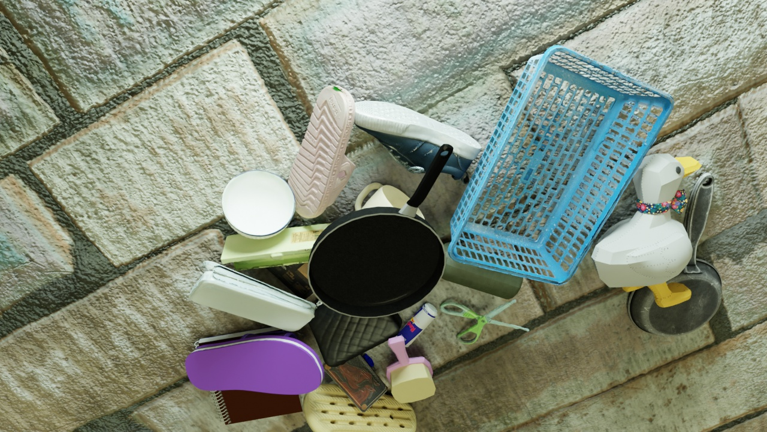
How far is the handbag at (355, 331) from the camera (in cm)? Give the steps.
Edge pixels: (309, 326), (401, 326)
Real size across the line of sight ≈ 17.5 cm
Size in pixels = 401 - 309 = 92 px
Focal length ≈ 550 px
Distance from the camera = focal length * real size / size in pixels = 550 * 17.5 / 92 = 104.6 cm
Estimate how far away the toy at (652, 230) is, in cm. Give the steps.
Edge pixels: (670, 154), (658, 306)
Real size across the line of sight ≈ 26.4 cm
Size in pixels = sqrt((670 - 658)^2 + (306 - 154)^2) = 152 px
Distance from the camera = focal length * real size / size in pixels = 550 * 26.4 / 152 = 95.5 cm
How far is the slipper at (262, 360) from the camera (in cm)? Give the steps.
Edge pixels: (184, 364), (322, 364)
Real size across the line of sight ≈ 25.8 cm
Size in pixels = 322 - 184 = 138 px
Distance from the camera = focal length * real size / size in pixels = 550 * 25.8 / 138 = 102.8 cm
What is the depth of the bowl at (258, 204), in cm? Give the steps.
Edge pixels: (221, 204), (295, 204)
Real size across the line of sight ≈ 12.3 cm
Size in pixels = 295 - 221 = 74 px
Distance from the camera = focal length * real size / size in pixels = 550 * 12.3 / 74 = 91.4 cm
